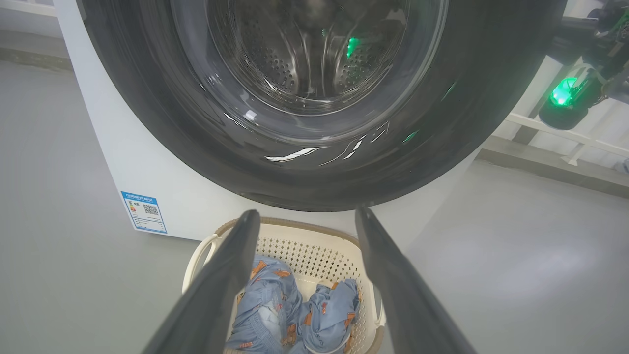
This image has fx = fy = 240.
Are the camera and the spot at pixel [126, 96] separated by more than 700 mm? nope
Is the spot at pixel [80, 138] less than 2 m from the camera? yep
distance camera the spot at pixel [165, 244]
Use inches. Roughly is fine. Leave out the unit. 21
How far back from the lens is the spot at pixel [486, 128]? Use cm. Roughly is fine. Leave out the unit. 28
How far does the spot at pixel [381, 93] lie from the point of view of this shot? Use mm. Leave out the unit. 339
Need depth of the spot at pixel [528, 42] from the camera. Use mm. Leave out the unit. 229
